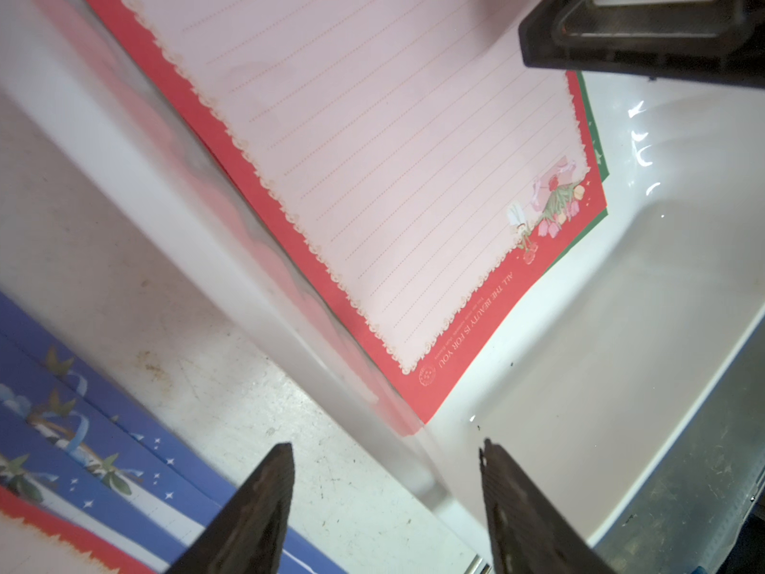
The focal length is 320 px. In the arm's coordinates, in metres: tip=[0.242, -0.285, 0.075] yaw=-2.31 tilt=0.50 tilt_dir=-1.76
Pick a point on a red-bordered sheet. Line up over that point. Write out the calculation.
Red-bordered sheet: pixel (407, 156)
Going straight down, the gripper lands at: (385, 463)
Error right in the image: about 0.038 m
Error up in the image: about 0.090 m
Image right, in the arm's axes = (cos(yaw), sin(yaw)) = (cos(-2.31), sin(-2.31)) = (-0.674, -0.739)
Image up, in the arm's axes = (-sin(yaw), cos(yaw)) = (0.739, -0.674)
Move = error right * image right + error up * image up = 0.038 * (-0.674, -0.739) + 0.090 * (0.739, -0.674) = (0.041, -0.089) m
Goal = tip + move = (0.242, -0.285) + (0.041, -0.089) = (0.283, -0.374) m
Length of the move = sqrt(0.041^2 + (-0.089)^2) = 0.098 m
Lined up already (within 0.02 m)? 0.098 >= 0.02, so no
